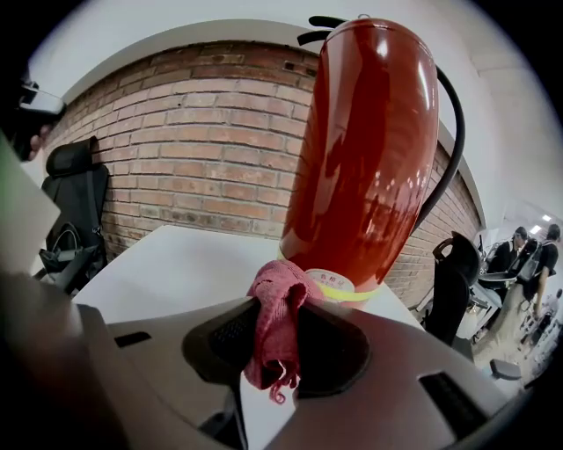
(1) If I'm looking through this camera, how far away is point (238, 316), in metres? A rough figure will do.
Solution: 0.07 metres
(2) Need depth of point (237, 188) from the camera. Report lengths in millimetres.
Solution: 423 millimetres
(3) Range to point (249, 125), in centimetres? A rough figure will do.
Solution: 35 centimetres
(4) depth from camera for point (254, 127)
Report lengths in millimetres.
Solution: 354 millimetres
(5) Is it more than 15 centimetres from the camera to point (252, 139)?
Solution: yes
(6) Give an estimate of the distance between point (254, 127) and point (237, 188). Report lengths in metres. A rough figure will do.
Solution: 0.20 metres
